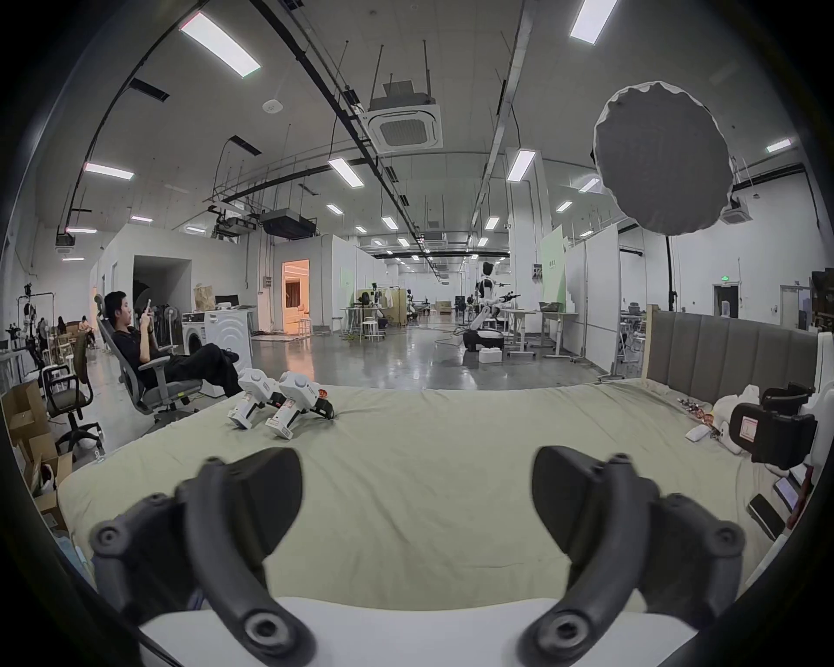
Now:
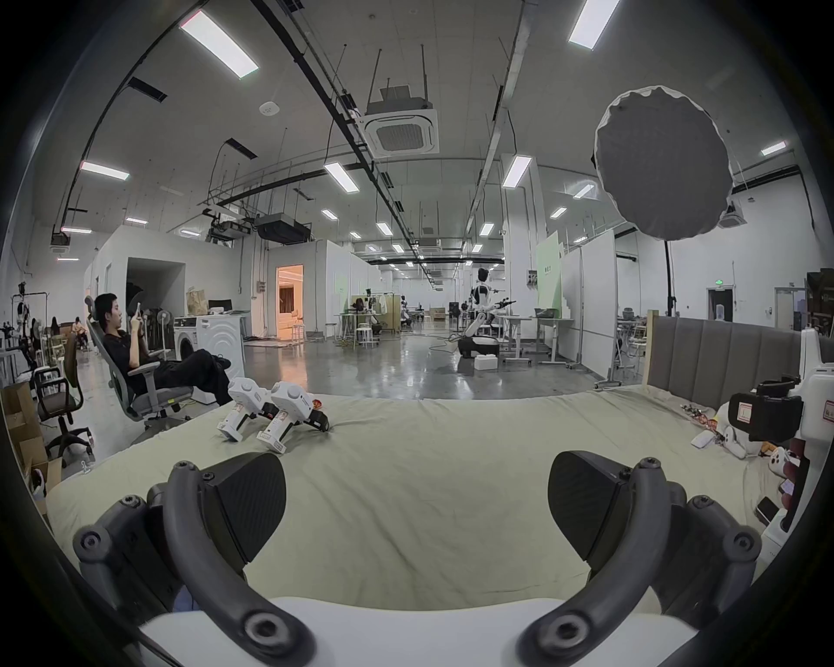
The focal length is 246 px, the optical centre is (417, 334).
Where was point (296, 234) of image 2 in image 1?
[302, 229]
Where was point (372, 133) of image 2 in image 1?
[375, 129]
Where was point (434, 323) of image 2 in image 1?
[440, 316]
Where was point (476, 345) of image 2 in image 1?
[481, 338]
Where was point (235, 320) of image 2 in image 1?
[242, 315]
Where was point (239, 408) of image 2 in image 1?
[249, 397]
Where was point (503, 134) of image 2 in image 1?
[507, 128]
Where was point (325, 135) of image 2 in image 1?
[329, 131]
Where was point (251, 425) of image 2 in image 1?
[260, 414]
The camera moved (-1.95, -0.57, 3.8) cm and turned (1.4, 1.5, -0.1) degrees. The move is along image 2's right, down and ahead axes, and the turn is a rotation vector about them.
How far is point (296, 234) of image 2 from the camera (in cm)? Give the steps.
In image 1: (302, 229)
Lens distortion: too large to triangulate
Estimated depth ≈ 616.2 cm
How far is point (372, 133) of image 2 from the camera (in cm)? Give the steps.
In image 1: (375, 129)
Lens distortion: too large to triangulate
Estimated depth ≈ 253.1 cm
